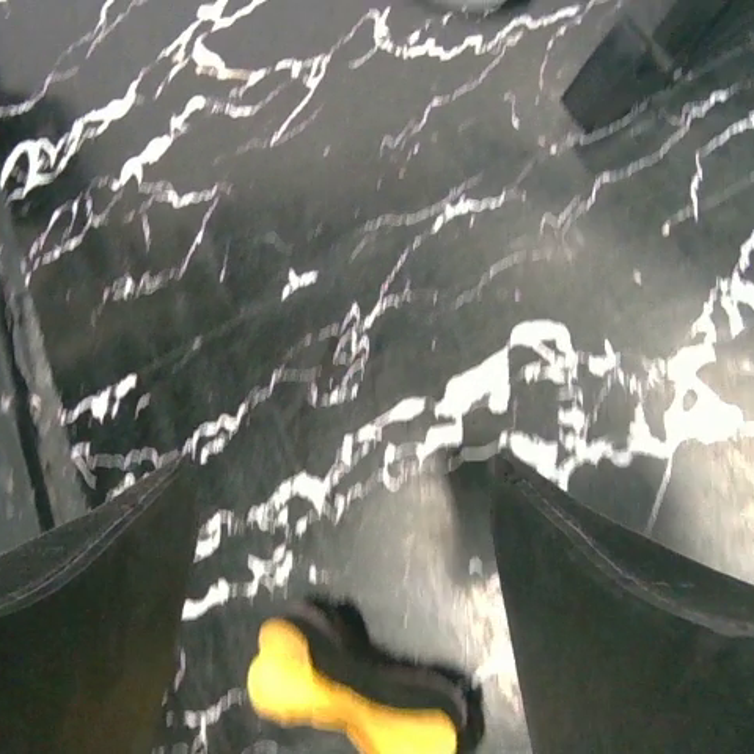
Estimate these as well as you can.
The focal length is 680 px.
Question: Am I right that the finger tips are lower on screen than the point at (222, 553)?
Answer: no

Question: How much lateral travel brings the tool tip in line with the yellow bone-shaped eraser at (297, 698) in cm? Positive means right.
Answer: -1.0

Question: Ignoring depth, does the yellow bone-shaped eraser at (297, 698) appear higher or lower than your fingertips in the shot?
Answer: lower

